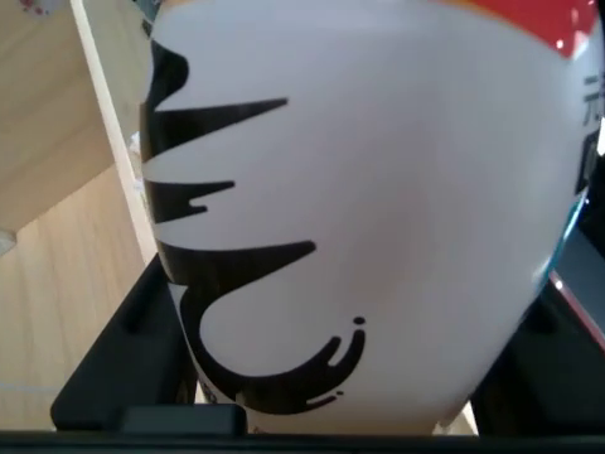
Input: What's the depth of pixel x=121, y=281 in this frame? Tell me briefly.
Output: The range from the camera to pixel x=121, y=281 is 1.081 m.
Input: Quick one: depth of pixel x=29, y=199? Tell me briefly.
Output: Measured from the camera, pixel x=29, y=199 is 1.100 m away.
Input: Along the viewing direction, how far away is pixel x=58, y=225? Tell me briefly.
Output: The z-distance from the camera to pixel x=58, y=225 is 1.248 m.
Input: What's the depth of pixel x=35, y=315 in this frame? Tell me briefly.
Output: Seen from the camera, pixel x=35, y=315 lies at a depth of 1.173 m.
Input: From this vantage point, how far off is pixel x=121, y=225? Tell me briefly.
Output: The range from the camera to pixel x=121, y=225 is 1.145 m.
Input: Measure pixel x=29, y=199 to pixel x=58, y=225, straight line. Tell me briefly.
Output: A string stretched from pixel x=29, y=199 to pixel x=58, y=225 would measure 0.163 m.
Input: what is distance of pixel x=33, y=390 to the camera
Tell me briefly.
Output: Pixel x=33, y=390 is at a depth of 1.088 m.
